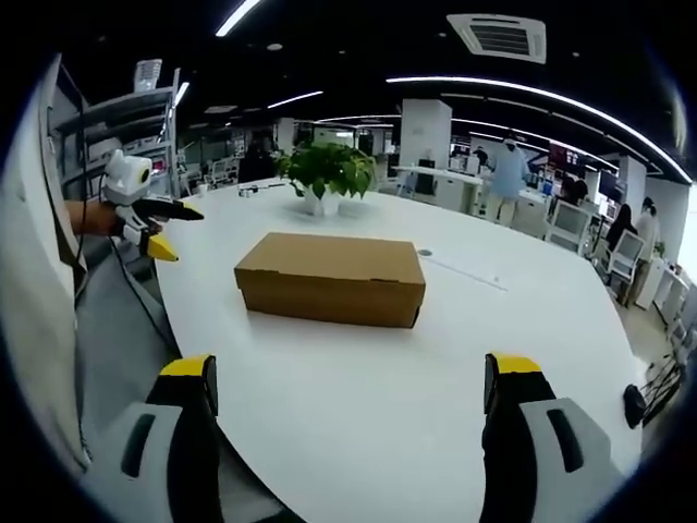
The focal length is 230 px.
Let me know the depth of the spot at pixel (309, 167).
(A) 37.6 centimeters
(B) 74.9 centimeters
B
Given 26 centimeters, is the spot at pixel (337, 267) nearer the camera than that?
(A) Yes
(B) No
B
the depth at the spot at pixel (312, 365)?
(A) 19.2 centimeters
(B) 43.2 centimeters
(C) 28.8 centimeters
C
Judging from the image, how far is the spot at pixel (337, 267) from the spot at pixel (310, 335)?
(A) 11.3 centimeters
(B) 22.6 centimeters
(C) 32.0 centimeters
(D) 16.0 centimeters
A
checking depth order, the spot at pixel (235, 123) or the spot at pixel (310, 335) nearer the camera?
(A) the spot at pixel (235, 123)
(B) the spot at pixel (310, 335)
B
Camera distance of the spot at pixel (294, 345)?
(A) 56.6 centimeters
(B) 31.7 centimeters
B
